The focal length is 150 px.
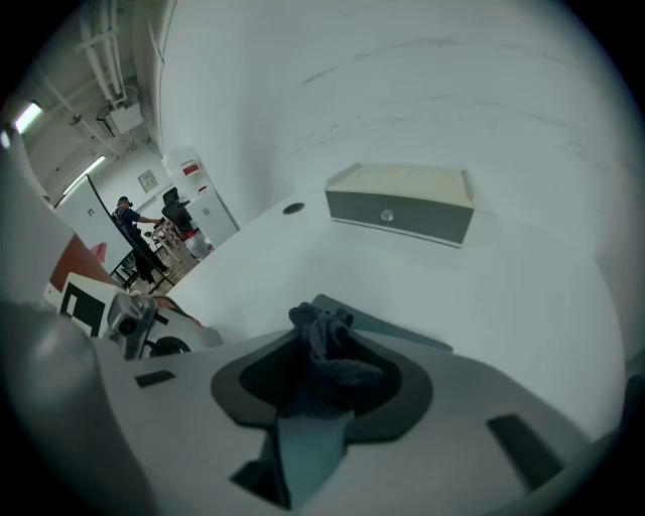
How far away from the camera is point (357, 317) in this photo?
14.5cm

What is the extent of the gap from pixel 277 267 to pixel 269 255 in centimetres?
4.5

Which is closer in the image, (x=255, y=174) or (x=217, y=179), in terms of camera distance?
(x=255, y=174)

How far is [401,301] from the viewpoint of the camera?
152 millimetres

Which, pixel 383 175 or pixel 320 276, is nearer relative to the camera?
pixel 320 276

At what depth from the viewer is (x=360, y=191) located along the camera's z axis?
22.3 cm

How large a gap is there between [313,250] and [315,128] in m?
0.306

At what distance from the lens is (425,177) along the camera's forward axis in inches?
7.94

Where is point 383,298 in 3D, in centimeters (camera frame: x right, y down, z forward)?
(6.8, 4.6, 16.1)

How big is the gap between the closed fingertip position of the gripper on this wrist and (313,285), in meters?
0.095

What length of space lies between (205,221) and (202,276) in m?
1.107

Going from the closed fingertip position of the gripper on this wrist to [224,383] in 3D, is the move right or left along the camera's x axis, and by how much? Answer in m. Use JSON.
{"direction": "left", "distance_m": 0.031}

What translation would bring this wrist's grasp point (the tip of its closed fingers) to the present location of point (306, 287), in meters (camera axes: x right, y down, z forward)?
(-0.015, -0.013, 0.094)

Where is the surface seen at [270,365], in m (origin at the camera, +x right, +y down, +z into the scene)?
(-0.028, 0.058, 0.070)

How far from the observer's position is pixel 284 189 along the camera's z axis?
53.8cm

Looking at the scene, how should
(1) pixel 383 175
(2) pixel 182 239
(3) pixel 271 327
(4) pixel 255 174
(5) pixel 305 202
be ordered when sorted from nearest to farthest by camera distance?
(3) pixel 271 327 < (1) pixel 383 175 < (5) pixel 305 202 < (4) pixel 255 174 < (2) pixel 182 239

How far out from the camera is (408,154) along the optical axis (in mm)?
233

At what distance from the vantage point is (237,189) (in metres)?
0.799

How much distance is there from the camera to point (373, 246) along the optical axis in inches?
8.84

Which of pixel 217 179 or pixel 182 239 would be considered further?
pixel 182 239

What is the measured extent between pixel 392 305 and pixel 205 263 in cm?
41.3

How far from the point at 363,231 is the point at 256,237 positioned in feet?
0.805

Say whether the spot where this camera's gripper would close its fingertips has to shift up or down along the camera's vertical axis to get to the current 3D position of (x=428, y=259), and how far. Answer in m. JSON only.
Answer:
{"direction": "up", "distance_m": 0.051}

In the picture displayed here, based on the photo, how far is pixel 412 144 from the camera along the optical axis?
0.708ft

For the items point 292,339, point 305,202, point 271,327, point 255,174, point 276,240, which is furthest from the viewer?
point 255,174

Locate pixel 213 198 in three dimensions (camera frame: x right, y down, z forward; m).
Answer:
(-0.909, -0.495, 1.050)

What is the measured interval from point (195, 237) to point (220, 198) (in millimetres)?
746
